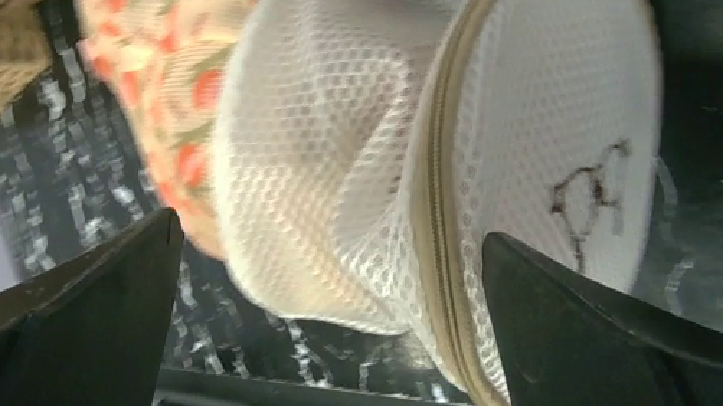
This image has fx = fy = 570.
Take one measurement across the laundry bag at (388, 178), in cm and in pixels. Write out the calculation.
Physical size ~ 18.1 cm
Edge pixels: (215, 178), (653, 178)
Size in pixels = 653 - 215 = 438 px
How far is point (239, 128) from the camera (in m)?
0.20
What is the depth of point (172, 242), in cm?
14.0
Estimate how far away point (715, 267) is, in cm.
24.8
